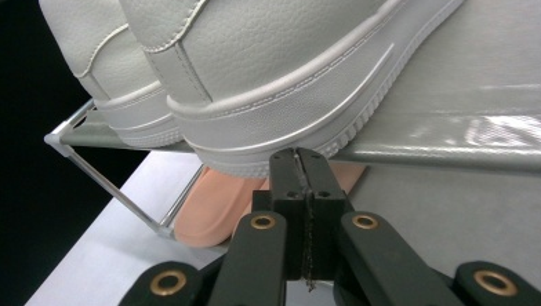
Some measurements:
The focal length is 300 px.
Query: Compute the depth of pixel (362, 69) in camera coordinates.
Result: 10.8 cm
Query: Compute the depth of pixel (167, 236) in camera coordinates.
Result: 40.5 cm
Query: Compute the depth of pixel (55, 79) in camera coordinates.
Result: 97.5 cm
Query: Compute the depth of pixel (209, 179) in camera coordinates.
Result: 40.1 cm
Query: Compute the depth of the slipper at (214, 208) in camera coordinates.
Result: 35.7 cm
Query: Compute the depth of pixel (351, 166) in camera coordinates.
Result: 32.2 cm
